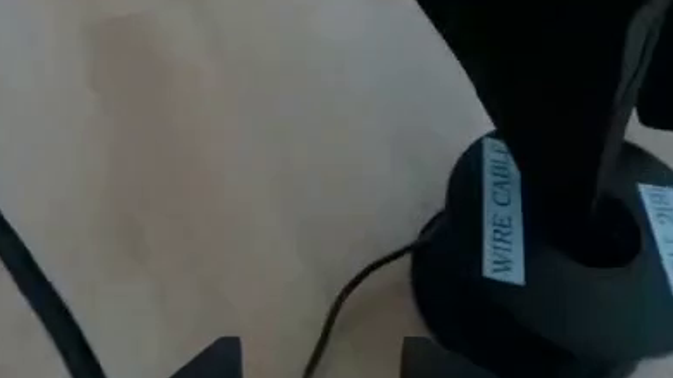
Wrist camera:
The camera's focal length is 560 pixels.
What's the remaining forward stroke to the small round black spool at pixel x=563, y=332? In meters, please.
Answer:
0.010 m
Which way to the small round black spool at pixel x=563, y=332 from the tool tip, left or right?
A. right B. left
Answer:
A
